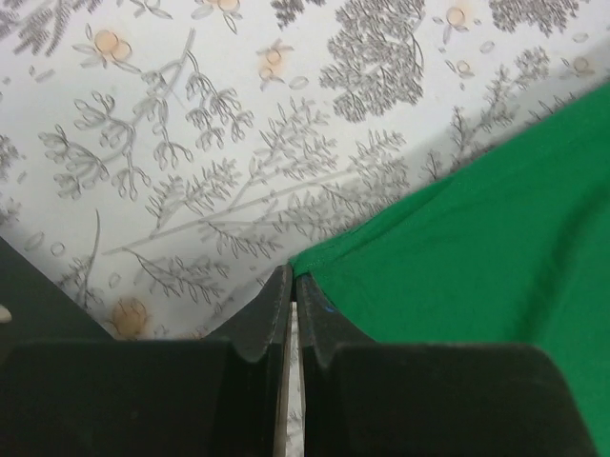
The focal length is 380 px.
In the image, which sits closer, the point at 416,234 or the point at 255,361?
the point at 255,361

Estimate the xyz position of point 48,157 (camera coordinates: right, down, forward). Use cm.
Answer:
(-12.0, -3.6, 17.8)

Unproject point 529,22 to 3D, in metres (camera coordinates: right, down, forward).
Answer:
(0.121, -0.109, 0.192)

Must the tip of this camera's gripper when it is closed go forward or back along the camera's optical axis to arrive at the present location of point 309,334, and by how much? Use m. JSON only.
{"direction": "back", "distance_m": 0.066}

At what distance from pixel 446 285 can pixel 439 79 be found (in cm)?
10.5

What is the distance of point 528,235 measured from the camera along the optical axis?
193 millimetres

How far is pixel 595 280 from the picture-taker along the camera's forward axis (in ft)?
0.641

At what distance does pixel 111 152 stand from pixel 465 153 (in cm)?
17.8

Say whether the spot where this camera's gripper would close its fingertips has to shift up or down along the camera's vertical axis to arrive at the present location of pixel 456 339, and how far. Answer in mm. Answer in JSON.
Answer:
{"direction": "down", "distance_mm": 37}

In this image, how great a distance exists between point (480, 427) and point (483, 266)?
0.593 ft

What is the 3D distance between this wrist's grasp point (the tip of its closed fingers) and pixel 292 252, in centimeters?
3.9

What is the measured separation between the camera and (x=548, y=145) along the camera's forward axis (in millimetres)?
191

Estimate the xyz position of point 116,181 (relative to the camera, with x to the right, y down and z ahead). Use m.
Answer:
(-0.088, -0.025, 0.180)

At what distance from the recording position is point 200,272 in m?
0.185

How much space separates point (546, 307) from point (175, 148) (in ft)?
0.681

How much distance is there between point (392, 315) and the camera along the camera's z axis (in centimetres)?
18.6

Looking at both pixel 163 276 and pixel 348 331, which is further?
pixel 163 276

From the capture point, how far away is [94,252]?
181 millimetres

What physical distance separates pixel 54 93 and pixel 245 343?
6.73 inches

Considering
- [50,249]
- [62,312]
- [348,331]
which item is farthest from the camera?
[50,249]

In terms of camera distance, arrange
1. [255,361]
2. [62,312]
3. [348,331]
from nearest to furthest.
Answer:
[255,361], [348,331], [62,312]

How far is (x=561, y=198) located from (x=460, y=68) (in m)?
0.086

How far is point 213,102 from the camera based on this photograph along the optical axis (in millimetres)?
182

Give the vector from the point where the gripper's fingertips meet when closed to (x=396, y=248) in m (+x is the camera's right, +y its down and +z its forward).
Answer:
(0.051, -0.010, 0.037)

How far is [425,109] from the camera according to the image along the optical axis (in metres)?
0.190

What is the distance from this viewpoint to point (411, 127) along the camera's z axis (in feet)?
0.622

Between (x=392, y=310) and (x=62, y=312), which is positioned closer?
(x=62, y=312)
